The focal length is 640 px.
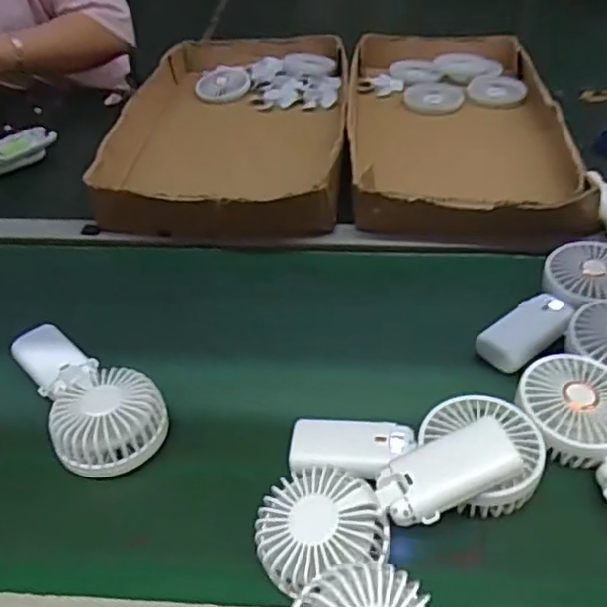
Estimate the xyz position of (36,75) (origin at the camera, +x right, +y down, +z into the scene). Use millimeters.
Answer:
(-445, -379, 1069)

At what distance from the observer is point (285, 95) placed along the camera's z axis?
0.988 meters

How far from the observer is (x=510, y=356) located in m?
0.567

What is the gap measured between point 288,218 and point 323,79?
16.25 inches

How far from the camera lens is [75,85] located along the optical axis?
1.148 metres

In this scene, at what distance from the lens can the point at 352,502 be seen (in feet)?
1.389

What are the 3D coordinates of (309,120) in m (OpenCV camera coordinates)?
(0.009, -0.264, 0.925)

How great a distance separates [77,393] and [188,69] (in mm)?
751

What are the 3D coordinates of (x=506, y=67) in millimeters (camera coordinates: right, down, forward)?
(328, -380, 1037)

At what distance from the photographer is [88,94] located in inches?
46.44

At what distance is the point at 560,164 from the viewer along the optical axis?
2.794ft

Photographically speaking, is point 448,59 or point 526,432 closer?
point 526,432

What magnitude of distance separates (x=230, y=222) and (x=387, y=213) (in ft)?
0.562

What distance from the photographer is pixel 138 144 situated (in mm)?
844

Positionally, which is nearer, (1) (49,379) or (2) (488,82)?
(1) (49,379)

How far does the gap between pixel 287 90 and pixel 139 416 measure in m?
0.658

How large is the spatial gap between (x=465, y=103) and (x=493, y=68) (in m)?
0.112

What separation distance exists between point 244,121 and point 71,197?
0.883 feet

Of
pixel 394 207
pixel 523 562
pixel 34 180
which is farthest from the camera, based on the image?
pixel 34 180

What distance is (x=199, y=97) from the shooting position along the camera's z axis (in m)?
1.001

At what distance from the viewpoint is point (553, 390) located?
0.502 meters

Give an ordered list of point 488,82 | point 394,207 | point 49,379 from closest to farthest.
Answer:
point 49,379 < point 394,207 < point 488,82
